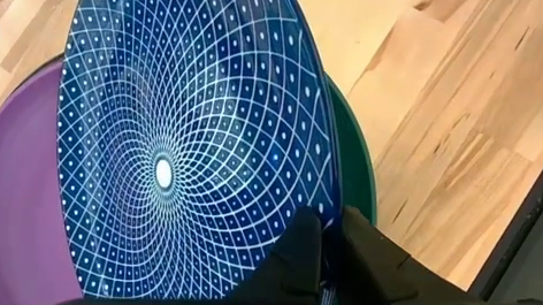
From the viewpoint of this photo, the purple plate at [13, 214] is 244 mm away.
The depth at the spot at pixel [384, 115] is 272 mm.
In this image, the spot at pixel [489, 236] is behind the spot at pixel [192, 131] by roughly 91 mm.
The spot at pixel [478, 132] appears at a camera distance of 258 mm.
As for the spot at pixel [473, 20] and the spot at pixel [1, 284], the farther away is the spot at pixel [473, 20].
